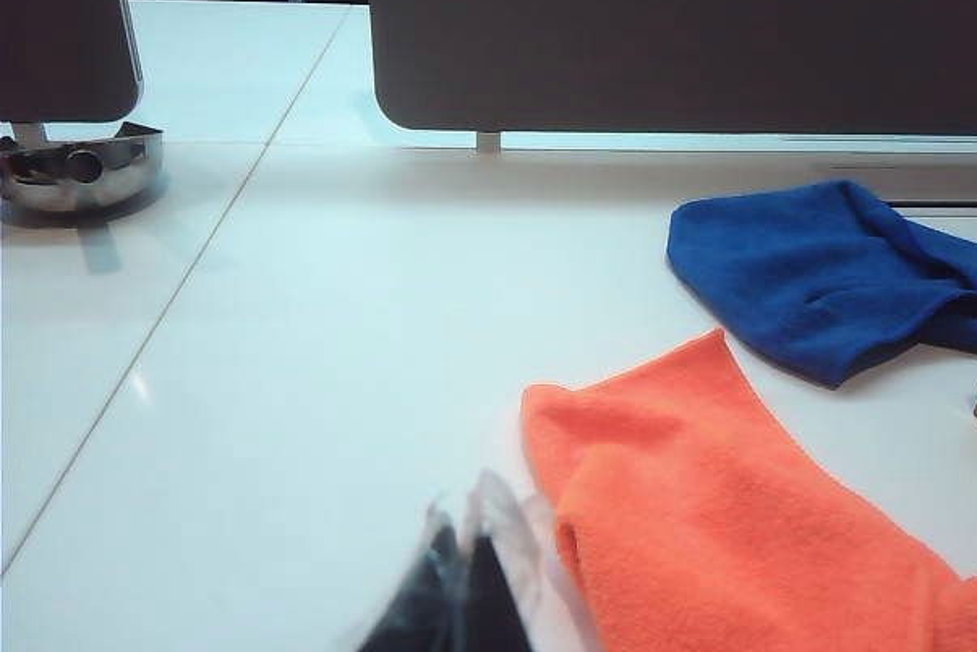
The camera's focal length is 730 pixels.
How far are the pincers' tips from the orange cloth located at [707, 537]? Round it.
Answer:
Approx. 8 in
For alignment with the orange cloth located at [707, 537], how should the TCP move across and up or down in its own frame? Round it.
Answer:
Right: 3 in and down: 6 in
